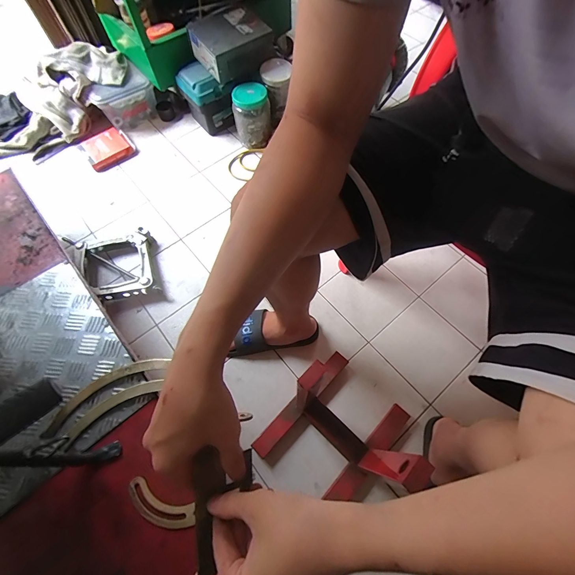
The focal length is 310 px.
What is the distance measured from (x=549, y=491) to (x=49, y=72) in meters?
1.42

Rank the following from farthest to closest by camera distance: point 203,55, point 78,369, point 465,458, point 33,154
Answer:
point 33,154 > point 203,55 > point 78,369 > point 465,458

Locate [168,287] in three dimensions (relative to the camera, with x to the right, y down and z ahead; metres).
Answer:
(-0.330, -0.001, 0.865)

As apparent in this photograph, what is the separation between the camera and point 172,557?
1.563 ft

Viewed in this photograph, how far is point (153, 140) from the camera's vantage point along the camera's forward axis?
42.98 inches

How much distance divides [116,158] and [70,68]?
282mm

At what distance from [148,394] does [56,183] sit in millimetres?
913

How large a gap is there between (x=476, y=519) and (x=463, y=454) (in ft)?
1.03

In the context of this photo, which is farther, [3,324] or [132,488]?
[3,324]

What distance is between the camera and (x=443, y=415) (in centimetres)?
71.8

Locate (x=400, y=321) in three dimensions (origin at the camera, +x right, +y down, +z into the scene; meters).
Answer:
(0.300, 0.090, 0.827)

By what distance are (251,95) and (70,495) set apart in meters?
1.05

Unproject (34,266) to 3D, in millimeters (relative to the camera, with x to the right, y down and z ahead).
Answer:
(-566, -47, 698)

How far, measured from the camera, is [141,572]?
46.8 centimetres

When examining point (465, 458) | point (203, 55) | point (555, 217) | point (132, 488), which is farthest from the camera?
point (203, 55)

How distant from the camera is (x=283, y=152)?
273 millimetres

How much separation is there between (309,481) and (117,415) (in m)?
0.41

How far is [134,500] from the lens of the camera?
497 millimetres

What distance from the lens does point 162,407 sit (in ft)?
0.82

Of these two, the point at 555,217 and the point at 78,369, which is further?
the point at 78,369

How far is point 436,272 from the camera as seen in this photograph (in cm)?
87.9

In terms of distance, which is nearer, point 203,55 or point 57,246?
point 57,246

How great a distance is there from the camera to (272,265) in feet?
0.94
